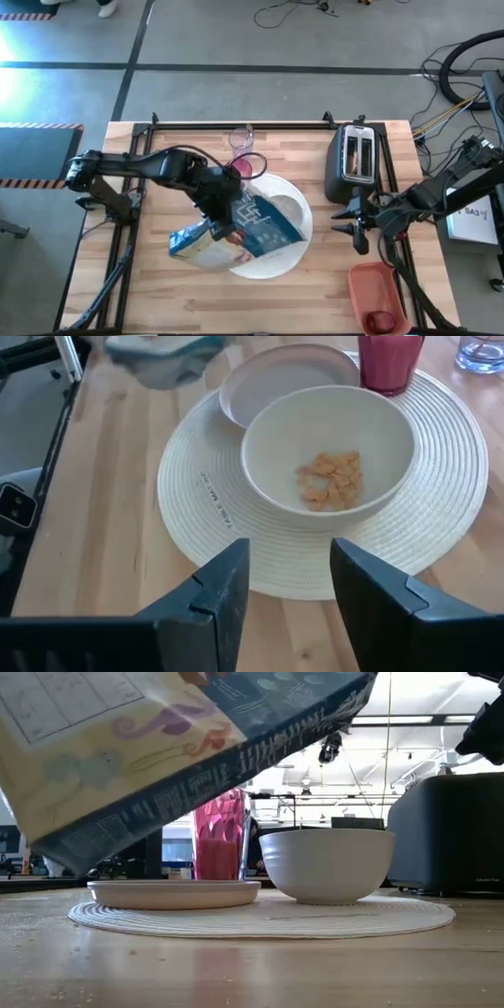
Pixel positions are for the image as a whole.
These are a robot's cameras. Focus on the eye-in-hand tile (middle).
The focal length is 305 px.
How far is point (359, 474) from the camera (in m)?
0.318
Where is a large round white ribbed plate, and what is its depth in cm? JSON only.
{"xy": [438, 476], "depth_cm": 30.3}
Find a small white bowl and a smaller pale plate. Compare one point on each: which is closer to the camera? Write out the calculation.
Small white bowl: at (326, 447), depth ≈ 33.7 cm
Smaller pale plate: at (284, 378), depth ≈ 43.5 cm
Depths: 33.7 < 43.5
Closer to the camera: small white bowl
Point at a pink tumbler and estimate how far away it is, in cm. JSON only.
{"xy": [388, 358], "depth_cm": 33.6}
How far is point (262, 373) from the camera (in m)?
0.450
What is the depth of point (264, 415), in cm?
29.6
